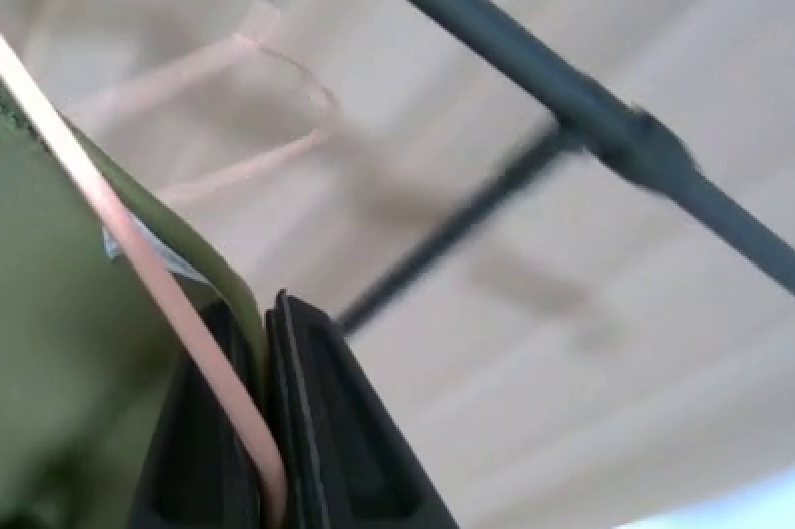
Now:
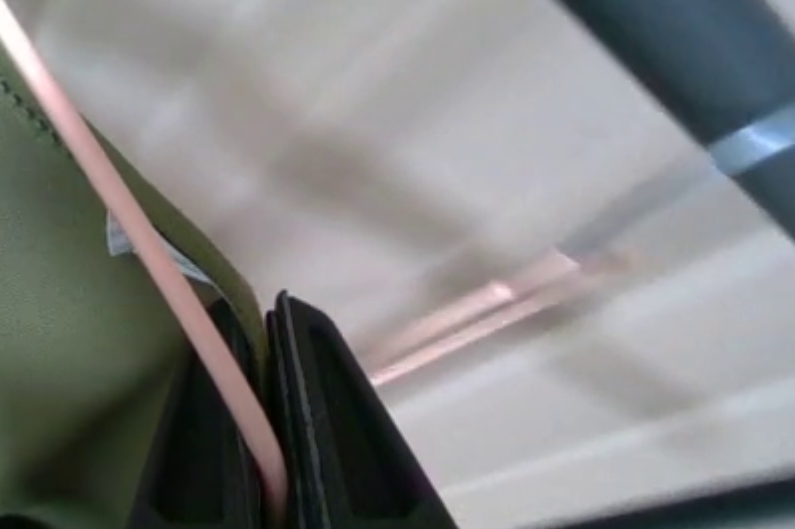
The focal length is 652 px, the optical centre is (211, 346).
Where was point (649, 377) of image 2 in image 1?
[533, 269]
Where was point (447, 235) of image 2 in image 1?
[330, 135]
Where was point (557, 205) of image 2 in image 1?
[402, 98]
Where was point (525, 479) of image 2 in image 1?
[466, 400]
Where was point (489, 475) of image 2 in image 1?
[437, 403]
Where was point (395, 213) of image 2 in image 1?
[287, 119]
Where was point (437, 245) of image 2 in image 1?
[325, 146]
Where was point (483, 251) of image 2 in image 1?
[361, 148]
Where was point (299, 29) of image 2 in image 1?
out of view
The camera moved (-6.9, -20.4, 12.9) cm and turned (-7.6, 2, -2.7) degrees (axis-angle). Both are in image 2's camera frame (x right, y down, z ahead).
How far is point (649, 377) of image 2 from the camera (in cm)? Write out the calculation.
Match in image 1: (533, 269)
Lens distortion: small
Corrected for the turn = (533, 269) rotated by (7.6, -2, 2.7) degrees = (517, 196)
Parallax in y = 196 - 377 = -181 px
Pixels from centre = 196 - 346 = -150 px
Depth = (focal length * move down - pixels from centre * move ahead) / parallax = (652 * (-20.4) - (-150) * 12.9) / (-181) = (-13300.8 - (-1935)) / (-181) = -11365.8 / (-181) = 62.8 cm
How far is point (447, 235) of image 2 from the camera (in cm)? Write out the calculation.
Match in image 1: (330, 135)
Lens distortion: small
Corrected for the turn = (330, 135) rotated by (7.6, -2, 2.7) degrees = (325, 42)
Parallax in y = 42 - 235 = -193 px
Pixels from centre = 42 - 346 = -304 px
Depth = (focal length * move down - pixels from centre * move ahead) / parallax = (652 * (-20.4) - (-304) * 12.9) / (-193) = (-13300.8 - (-3921.6)) / (-193) = -9379.2 / (-193) = 48.6 cm
